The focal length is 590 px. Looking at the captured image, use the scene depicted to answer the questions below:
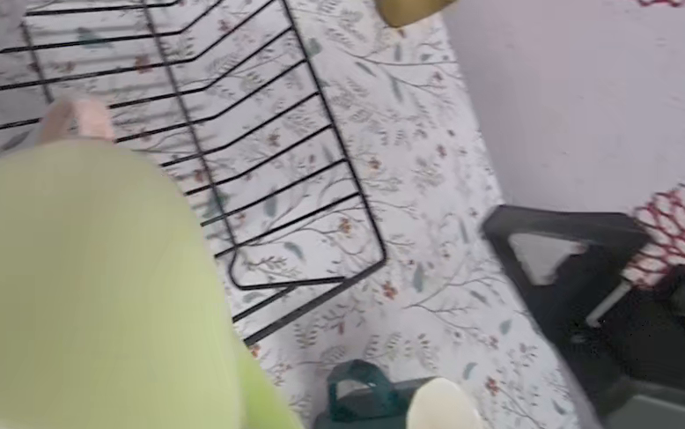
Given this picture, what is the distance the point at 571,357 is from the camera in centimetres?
30.8

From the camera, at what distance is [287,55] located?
0.603m

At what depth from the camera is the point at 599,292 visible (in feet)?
1.005

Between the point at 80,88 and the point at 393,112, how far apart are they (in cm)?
37.8

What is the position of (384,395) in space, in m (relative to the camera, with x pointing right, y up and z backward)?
(0.023, -0.113, -0.427)

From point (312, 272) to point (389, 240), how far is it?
11.6 cm

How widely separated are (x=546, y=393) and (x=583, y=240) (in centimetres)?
51.0

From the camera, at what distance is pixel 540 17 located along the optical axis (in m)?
0.829

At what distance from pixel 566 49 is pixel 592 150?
12.6cm

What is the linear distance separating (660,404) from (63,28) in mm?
428

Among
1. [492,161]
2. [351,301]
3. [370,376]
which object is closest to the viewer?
[370,376]

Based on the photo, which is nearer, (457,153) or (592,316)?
(592,316)

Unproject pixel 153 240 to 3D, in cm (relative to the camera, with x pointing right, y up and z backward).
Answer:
(-3.5, -0.4, -10.4)

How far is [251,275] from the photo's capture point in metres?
0.497

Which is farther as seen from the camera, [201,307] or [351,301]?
[351,301]

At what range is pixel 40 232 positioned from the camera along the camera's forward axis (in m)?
0.086

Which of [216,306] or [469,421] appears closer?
[216,306]

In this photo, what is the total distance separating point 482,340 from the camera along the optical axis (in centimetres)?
69.6

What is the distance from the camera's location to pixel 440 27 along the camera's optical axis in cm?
83.6

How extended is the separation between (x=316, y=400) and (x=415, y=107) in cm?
36.5

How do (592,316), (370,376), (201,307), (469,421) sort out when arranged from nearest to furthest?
(201,307)
(592,316)
(370,376)
(469,421)

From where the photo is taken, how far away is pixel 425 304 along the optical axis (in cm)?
64.7

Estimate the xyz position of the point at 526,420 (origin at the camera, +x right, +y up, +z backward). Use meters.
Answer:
(0.190, -0.204, -0.712)
